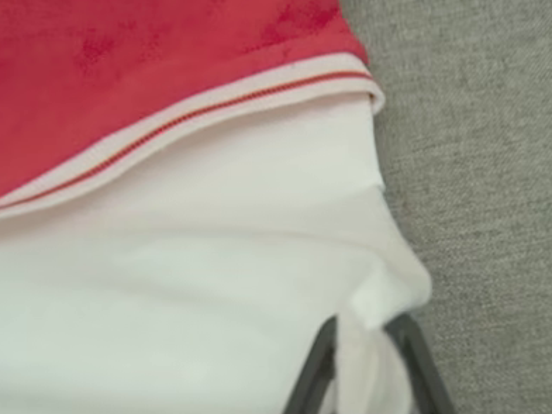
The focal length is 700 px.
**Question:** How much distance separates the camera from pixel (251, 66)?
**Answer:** Pixel (251, 66) sits about 17.9 centimetres away.

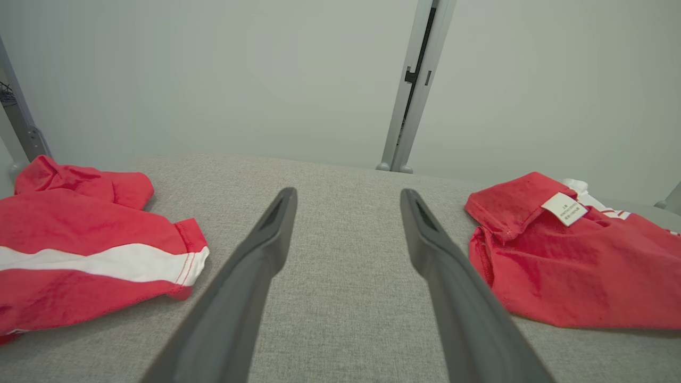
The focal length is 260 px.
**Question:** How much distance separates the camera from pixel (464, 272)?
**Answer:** Pixel (464, 272) sits about 6.8 centimetres away.

